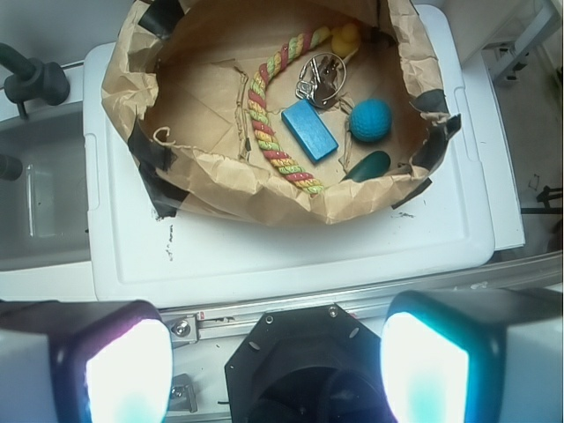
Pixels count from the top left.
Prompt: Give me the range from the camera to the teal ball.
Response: 27.5 centimetres

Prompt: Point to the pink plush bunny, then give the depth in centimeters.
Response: Not visible

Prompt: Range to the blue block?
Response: 29.4 centimetres

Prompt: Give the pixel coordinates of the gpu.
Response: No gpu visible

